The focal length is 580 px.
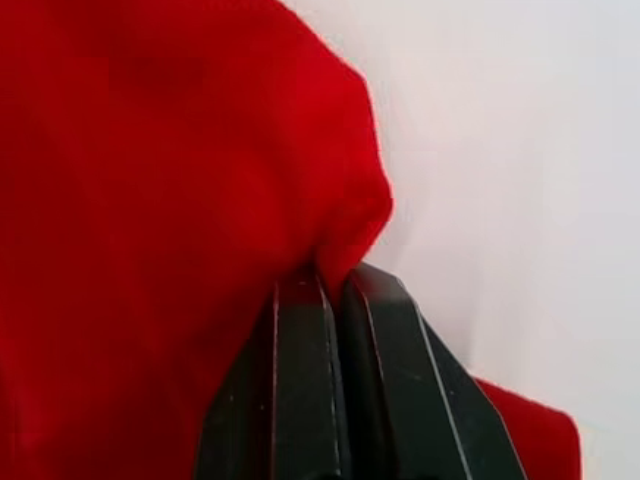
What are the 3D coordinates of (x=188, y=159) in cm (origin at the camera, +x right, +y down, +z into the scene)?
(-2.0, -1.2, 8.6)

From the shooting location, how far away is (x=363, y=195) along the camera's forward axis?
0.091 m

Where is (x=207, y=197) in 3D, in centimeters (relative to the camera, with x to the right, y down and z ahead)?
(-1.7, -0.6, 8.5)

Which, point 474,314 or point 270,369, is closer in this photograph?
point 270,369

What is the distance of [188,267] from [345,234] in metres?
0.024

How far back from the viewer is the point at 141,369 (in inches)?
3.27

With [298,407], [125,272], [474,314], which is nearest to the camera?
[298,407]

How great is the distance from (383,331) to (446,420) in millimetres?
13

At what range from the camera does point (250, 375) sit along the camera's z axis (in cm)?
6.7

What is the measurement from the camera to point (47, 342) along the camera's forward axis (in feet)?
0.257

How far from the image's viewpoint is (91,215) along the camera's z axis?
0.267 ft

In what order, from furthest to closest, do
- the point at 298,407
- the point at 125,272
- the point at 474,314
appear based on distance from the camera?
the point at 474,314 → the point at 125,272 → the point at 298,407

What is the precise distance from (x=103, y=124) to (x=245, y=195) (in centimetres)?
2.4

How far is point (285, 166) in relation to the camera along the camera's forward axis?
0.087 meters

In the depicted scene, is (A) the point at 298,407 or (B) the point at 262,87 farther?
(B) the point at 262,87

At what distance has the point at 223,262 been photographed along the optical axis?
0.278 feet

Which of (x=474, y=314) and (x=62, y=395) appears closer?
(x=62, y=395)

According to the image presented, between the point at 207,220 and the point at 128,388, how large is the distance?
0.087ft

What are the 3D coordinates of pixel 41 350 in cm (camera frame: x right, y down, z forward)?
(-3.8, 1.5, 7.8)

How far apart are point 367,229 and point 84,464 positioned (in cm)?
5.3

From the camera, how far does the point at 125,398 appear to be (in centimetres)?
8.2

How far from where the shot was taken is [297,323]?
0.230 ft
